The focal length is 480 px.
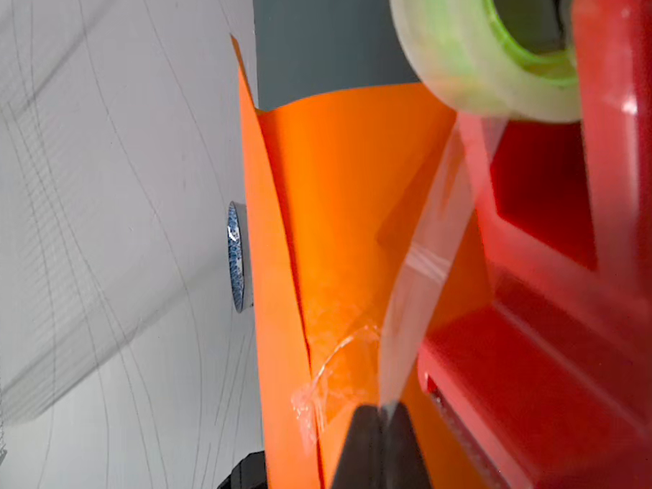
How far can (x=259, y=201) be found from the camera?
18.3 cm

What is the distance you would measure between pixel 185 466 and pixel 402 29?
2.599 feet

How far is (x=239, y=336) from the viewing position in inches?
30.26

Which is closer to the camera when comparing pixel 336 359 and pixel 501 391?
pixel 501 391

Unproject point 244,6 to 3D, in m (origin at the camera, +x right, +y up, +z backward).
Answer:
(-0.121, 0.338, -0.698)

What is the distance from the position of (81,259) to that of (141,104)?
20.9 cm

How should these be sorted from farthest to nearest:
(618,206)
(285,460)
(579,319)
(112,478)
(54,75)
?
1. (112,478)
2. (54,75)
3. (285,460)
4. (579,319)
5. (618,206)

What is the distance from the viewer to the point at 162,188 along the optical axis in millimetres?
709

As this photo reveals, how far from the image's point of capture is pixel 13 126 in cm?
64.9

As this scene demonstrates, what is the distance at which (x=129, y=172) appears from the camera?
0.695 meters

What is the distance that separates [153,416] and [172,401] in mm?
29

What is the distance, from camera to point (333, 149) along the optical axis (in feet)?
0.483

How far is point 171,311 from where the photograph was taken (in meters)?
0.738

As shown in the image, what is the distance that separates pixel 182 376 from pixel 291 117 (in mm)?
662

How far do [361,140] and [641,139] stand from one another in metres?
0.090

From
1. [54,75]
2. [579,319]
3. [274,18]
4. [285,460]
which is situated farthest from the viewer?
[54,75]

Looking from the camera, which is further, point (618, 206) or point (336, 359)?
point (336, 359)

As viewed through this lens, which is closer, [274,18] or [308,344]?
[308,344]

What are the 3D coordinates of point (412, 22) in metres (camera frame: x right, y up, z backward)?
(0.016, 0.037, -0.080)

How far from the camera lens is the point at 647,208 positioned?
0.068 metres

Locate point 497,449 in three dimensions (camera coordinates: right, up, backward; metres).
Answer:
(0.033, -0.036, -0.096)

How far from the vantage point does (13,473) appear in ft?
2.355

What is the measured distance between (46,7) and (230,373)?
1.759 ft
